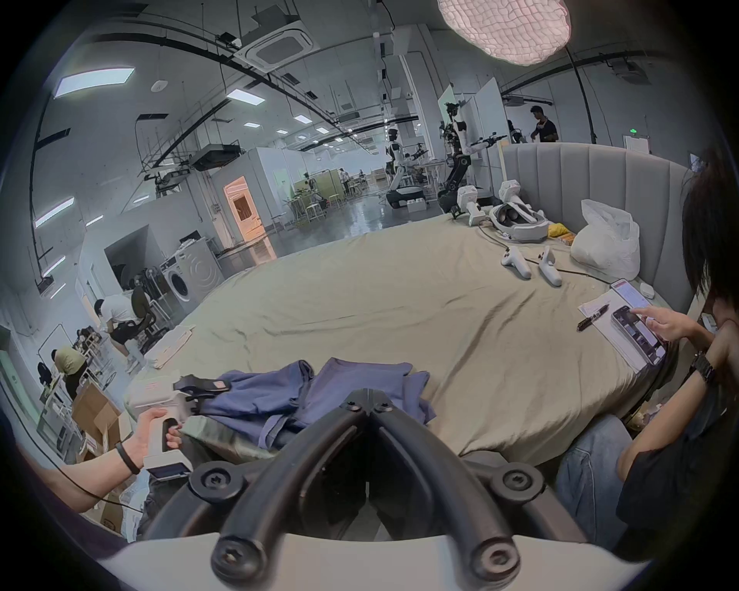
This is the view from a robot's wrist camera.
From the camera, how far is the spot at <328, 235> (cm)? Approx. 372 centimetres.
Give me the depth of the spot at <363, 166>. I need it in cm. Approx. 656 centimetres.
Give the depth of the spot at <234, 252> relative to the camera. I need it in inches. Approx. 231 inches.
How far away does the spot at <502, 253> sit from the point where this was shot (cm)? Approx. 62 centimetres.
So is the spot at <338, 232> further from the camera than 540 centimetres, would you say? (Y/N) N.
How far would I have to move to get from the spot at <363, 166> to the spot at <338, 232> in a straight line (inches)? Approx. 174 inches.
